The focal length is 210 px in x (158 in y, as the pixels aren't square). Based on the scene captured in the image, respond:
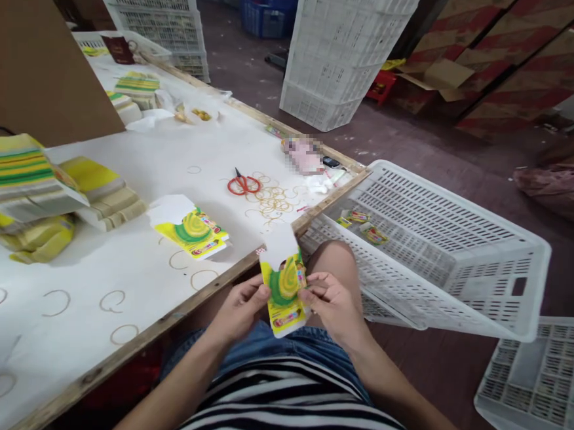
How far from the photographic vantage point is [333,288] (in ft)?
1.00

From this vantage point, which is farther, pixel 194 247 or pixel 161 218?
pixel 161 218

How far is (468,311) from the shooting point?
475mm

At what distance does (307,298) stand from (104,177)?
46.7 cm

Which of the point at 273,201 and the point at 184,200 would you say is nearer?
the point at 184,200

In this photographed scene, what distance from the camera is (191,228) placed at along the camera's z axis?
36.5 cm

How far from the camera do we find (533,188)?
1729 millimetres

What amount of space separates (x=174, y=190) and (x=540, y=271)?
0.99m

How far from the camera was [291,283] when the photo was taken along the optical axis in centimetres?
29.0

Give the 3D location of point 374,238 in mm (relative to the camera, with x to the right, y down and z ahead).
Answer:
(342, 123, 823)

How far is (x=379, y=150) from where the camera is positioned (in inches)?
68.51

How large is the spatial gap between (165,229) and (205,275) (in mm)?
129

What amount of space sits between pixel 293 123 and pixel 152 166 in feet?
5.67

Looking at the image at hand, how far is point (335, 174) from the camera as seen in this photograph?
59.3 centimetres

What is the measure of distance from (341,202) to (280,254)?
727 millimetres

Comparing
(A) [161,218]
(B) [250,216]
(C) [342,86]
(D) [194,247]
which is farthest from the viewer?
(C) [342,86]

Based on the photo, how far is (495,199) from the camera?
5.342ft

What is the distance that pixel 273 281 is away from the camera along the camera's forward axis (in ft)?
0.89

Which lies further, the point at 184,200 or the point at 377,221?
the point at 377,221

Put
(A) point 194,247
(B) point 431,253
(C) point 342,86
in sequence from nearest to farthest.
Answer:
(A) point 194,247, (B) point 431,253, (C) point 342,86

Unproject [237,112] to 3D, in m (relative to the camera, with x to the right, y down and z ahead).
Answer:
(-0.166, -0.453, 0.694)

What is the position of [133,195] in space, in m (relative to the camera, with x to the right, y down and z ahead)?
(-0.298, -0.050, 0.404)

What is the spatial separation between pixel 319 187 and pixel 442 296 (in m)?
0.45
